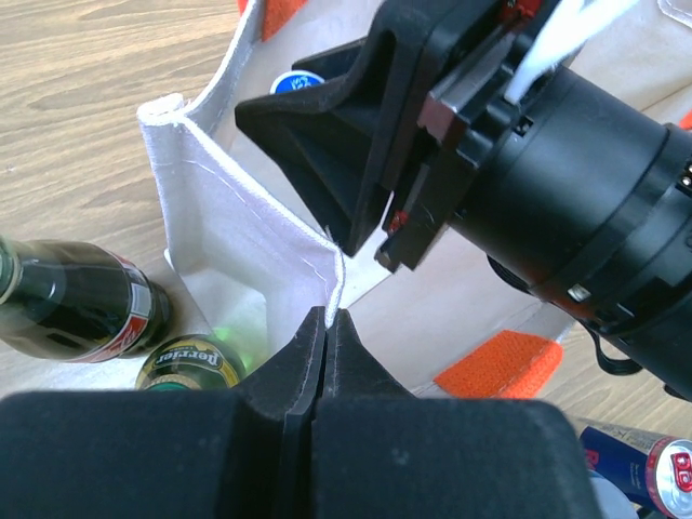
### What is the current distance between the fingertips and the can near (647, 464) in inches? Roughly is fine.
About 11in.

